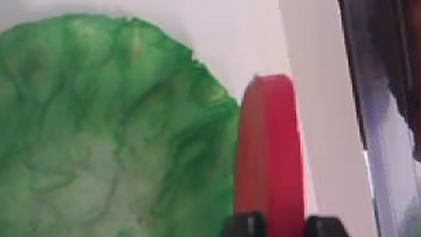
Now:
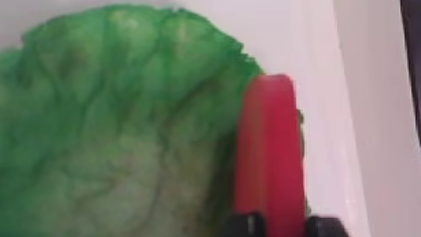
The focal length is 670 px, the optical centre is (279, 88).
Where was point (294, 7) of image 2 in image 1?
[244, 20]
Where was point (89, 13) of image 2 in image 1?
[50, 22]
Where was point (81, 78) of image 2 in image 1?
[42, 81]
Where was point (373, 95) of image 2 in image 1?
[320, 100]
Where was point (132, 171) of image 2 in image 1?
[90, 166]
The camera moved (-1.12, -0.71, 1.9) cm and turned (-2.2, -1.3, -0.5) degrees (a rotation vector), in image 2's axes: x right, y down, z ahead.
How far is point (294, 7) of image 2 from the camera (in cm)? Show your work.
Same point in image 1: (244, 20)
Lens distortion: small
Corrected for the turn = (244, 20) rotated by (2.2, 1.3, 0.5) degrees = (260, -6)
Shift in x = 260 - 294 = -34 px
Pixels from centre = 260 - 279 = -19 px
Depth = (focal length * move right - pixels from centre * move ahead) / shift = (670 * (-1.12) - (-19) * 1.9) / (-34) = (-750.4 - (-36.1)) / (-34) = -714.3 / (-34) = 21.0 cm
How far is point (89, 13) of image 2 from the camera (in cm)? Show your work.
Same point in image 1: (50, 22)
Lens distortion: small
Corrected for the turn = (50, 22) rotated by (2.2, 1.3, 0.5) degrees = (67, -5)
Shift in x = 67 - 89 = -22 px
Pixels from centre = 67 - 279 = -212 px
Depth = (focal length * move right - pixels from centre * move ahead) / shift = (670 * (-1.12) - (-212) * 1.9) / (-22) = (-750.4 - (-402.8)) / (-22) = -347.6 / (-22) = 15.8 cm
